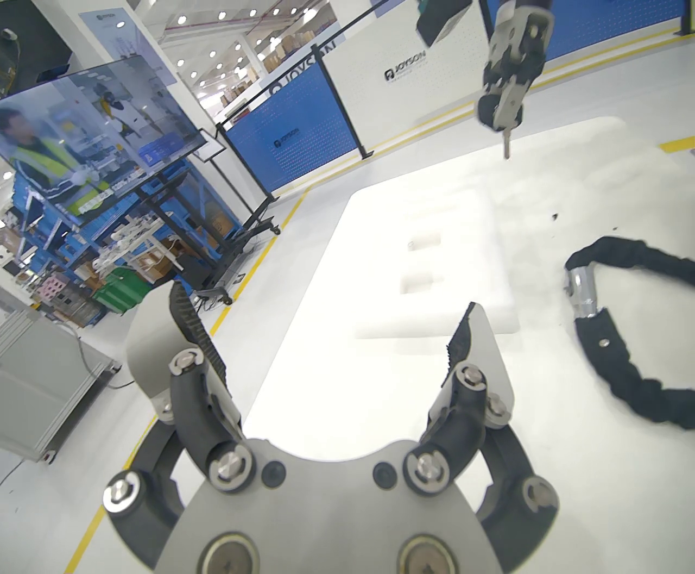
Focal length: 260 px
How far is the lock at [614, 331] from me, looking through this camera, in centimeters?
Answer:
Approx. 21.3 cm.
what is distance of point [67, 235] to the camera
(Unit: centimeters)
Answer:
Approx. 373.2 cm.
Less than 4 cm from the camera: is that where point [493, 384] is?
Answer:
Nope.
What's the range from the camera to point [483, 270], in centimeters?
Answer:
Approx. 30.7 cm.
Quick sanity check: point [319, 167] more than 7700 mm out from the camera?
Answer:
Nope.
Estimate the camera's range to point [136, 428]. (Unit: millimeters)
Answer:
Approx. 1662 mm.
